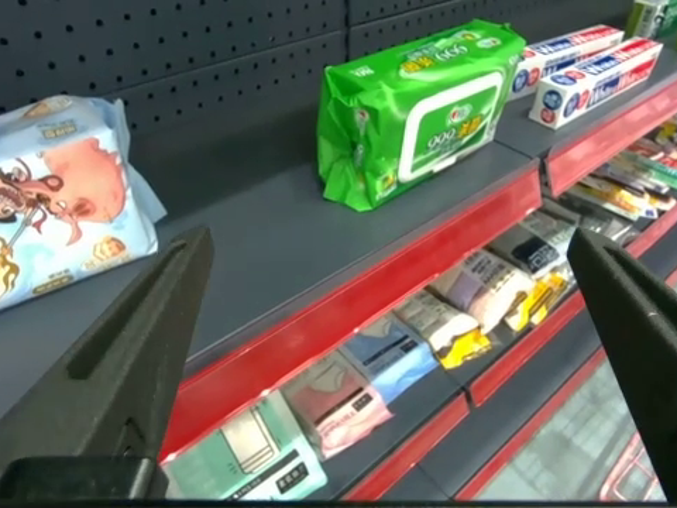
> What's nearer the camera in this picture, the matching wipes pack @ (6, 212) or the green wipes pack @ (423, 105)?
The matching wipes pack sits closer.
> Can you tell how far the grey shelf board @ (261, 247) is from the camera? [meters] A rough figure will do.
About 0.37 meters from the camera.
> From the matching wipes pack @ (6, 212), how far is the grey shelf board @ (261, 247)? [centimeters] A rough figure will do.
It's about 16 centimeters.
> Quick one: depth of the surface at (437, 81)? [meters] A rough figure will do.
Close to 0.35 meters.
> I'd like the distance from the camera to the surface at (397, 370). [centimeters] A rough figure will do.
I'd say 72 centimeters.
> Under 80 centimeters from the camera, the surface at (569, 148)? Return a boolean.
true
